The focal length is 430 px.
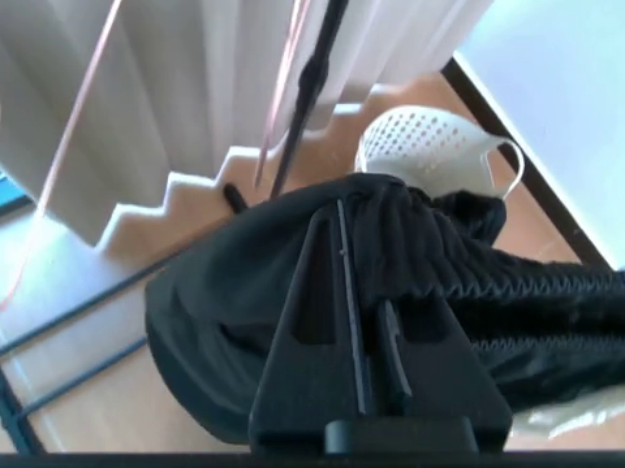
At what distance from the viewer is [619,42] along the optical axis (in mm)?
1123

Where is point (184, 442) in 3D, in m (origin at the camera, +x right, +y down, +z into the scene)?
(-0.333, 0.544, 1.115)

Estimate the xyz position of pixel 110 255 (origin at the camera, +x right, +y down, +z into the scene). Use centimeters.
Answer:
(-57.3, 6.0, 122.0)

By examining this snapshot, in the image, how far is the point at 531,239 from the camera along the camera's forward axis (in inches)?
60.60

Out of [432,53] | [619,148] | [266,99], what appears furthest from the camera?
[432,53]

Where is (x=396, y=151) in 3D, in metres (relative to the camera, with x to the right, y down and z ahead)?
(0.275, -0.272, 1.391)

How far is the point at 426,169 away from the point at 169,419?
3.521 feet

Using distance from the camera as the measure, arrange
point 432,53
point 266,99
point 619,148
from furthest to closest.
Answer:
point 432,53
point 619,148
point 266,99

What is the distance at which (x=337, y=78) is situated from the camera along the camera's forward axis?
1169 mm

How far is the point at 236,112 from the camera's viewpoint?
3.790 ft

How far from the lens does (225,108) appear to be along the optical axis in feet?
3.51

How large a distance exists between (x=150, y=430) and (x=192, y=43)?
943mm

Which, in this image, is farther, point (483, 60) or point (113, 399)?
point (483, 60)

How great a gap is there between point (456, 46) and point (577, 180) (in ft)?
2.08

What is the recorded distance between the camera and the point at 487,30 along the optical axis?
1.42 m

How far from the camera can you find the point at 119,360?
114.3 cm

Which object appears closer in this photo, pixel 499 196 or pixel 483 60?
pixel 499 196

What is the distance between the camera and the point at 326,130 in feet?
4.85

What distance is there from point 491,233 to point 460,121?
339mm

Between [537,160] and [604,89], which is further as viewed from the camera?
[537,160]

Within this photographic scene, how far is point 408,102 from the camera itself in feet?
5.24

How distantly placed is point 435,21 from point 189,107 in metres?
0.79

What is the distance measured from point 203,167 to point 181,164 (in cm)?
6.1
